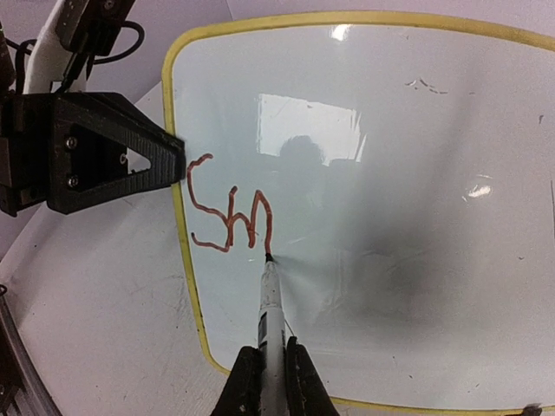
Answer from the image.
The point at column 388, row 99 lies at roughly 99 mm from the camera.
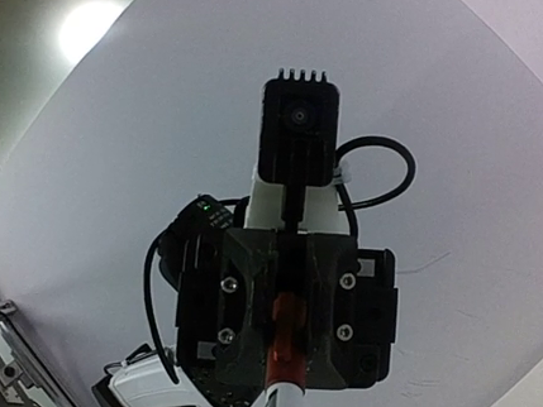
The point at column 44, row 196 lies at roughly 755 mm from the camera.
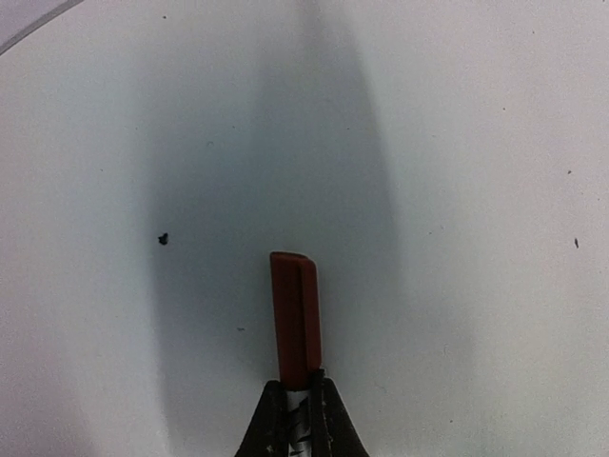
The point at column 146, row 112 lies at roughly 115 mm from the camera.
